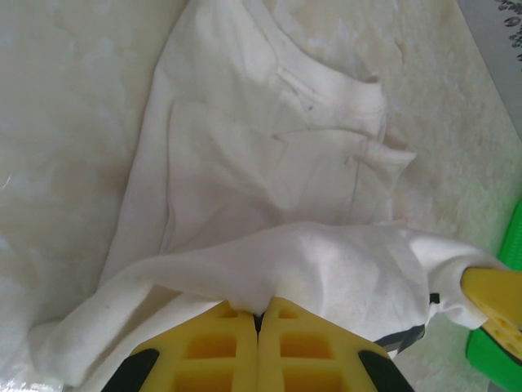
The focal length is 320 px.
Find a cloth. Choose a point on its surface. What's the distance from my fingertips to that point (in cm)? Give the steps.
Where the fingertips would meet: at (258, 316), depth ≈ 9.4 cm
Cloth: at (262, 139), depth ≈ 23.1 cm
Ahead = object depth - fingertip depth = 23.1 - 9.4 = 13.7 cm
Right of the fingertips ≈ 0.4 cm
Down from the fingertips ≈ -7.7 cm
Total distance = sqrt(ahead^2 + right^2 + down^2) = sqrt(13.7^2 + 0.4^2 + (-7.7)^2) = 15.7 cm
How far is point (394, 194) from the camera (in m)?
0.34
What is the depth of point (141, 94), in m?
0.19
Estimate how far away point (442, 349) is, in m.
0.47
